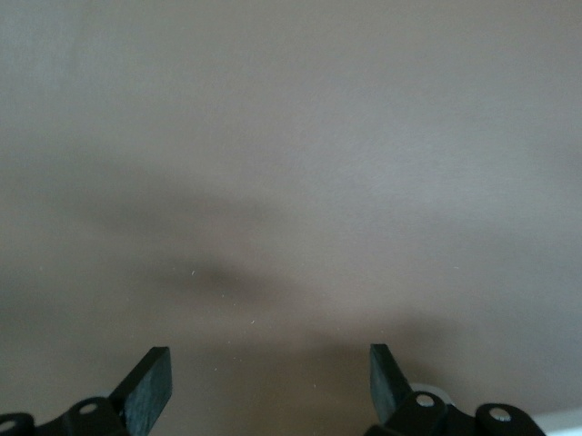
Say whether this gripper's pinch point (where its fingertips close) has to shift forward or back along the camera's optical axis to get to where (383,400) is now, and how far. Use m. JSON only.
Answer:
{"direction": "back", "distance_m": 0.040}

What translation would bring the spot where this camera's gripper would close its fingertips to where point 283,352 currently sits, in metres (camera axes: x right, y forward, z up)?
(0.001, 0.134, -0.049)

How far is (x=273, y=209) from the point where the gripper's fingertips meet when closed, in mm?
137

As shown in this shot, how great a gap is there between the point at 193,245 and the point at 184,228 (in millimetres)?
16

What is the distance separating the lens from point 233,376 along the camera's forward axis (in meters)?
0.30

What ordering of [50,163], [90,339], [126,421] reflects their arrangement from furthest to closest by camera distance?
1. [90,339]
2. [50,163]
3. [126,421]

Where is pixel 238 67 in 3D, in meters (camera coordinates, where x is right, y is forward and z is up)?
(-0.042, 0.264, 0.116)

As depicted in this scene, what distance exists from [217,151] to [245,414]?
8.89 inches

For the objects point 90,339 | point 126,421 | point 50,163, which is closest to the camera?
point 126,421

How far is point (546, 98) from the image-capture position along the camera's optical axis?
0.28 meters

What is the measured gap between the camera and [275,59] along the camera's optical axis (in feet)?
0.87

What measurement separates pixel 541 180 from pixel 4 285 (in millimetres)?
444

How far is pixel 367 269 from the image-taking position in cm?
29.1

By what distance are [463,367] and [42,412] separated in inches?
14.31

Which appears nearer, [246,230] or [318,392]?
[246,230]

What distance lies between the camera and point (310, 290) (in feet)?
0.96

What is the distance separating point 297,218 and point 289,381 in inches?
5.60

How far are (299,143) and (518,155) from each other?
0.18 m

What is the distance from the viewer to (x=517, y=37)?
0.27 m

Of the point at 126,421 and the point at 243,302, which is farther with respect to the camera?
the point at 243,302

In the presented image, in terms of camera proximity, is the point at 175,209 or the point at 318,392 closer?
the point at 175,209

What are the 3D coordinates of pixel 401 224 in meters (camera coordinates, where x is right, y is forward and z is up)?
(0.088, 0.287, -0.002)

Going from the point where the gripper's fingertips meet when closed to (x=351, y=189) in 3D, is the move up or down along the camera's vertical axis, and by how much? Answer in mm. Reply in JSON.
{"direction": "up", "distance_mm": 88}

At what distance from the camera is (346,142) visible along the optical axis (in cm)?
27.6

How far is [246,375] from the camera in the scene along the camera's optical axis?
0.984ft

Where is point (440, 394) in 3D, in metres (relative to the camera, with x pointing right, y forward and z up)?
(0.129, 0.308, -0.152)

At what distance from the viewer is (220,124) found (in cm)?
26.9
